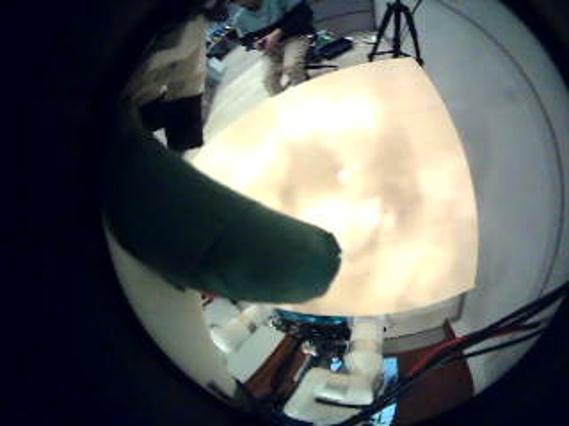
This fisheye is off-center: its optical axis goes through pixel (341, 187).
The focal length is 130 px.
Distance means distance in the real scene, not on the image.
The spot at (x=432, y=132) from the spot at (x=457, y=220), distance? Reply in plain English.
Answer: About 23.8 cm.
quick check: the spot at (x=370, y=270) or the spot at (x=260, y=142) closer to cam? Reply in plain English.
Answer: The spot at (x=370, y=270) is closest.
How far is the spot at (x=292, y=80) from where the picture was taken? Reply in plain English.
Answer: The spot at (x=292, y=80) sits about 75.5 cm away.
